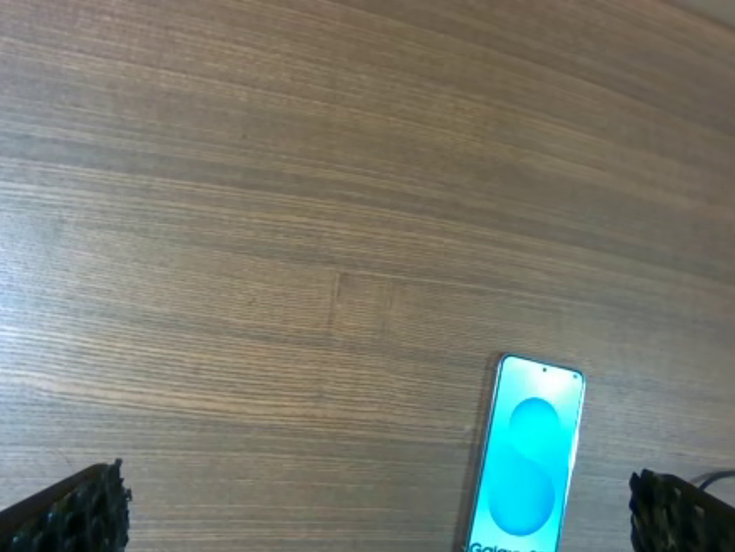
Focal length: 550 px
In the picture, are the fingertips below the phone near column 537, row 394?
Yes.
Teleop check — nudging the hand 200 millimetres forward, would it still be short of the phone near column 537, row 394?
Yes.
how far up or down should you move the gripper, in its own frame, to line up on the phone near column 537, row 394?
157 millimetres down.
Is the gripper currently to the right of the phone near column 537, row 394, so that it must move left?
No.
